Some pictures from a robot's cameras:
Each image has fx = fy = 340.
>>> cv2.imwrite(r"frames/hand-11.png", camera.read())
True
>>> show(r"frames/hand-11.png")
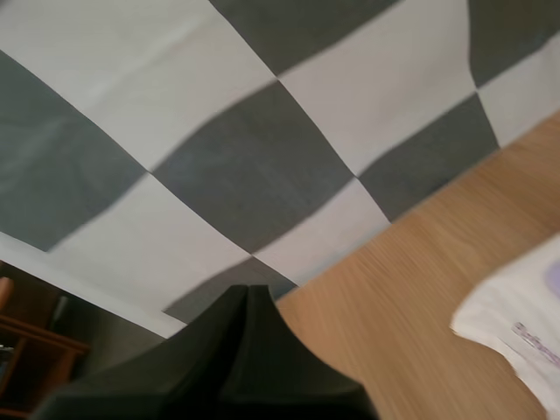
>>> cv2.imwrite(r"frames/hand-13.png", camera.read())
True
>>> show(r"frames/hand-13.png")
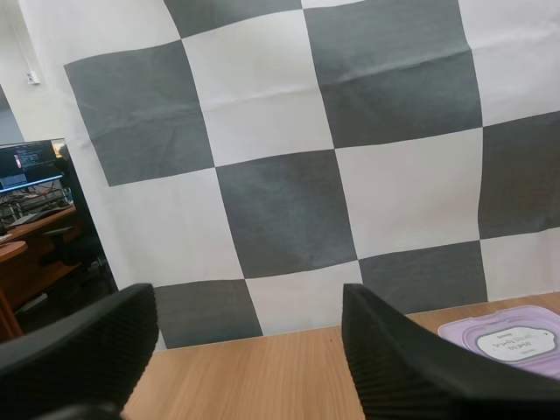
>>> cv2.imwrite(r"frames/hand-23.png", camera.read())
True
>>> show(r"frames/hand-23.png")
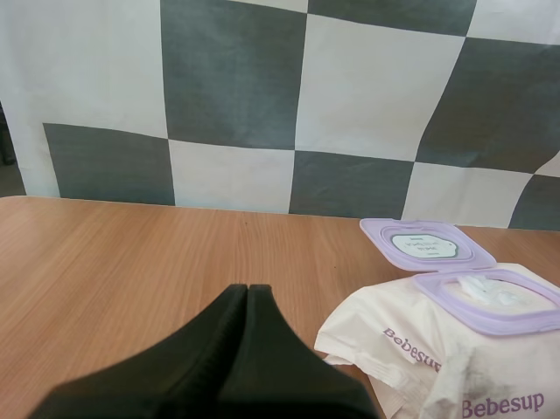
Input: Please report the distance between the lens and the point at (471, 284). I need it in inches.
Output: 9.2 inches
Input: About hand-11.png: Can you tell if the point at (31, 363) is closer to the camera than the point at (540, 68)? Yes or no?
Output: no
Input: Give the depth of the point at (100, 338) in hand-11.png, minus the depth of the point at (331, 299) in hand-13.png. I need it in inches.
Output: 54.2 inches
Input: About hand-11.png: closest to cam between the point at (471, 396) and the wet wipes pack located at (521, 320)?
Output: the wet wipes pack located at (521, 320)
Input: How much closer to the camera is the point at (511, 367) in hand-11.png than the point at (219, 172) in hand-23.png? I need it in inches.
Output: 5.9 inches
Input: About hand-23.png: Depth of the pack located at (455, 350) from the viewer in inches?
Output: 7.3 inches
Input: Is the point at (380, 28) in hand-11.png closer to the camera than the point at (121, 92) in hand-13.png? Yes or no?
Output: yes
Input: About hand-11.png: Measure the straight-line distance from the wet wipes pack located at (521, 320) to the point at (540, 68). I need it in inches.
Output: 10.6 inches
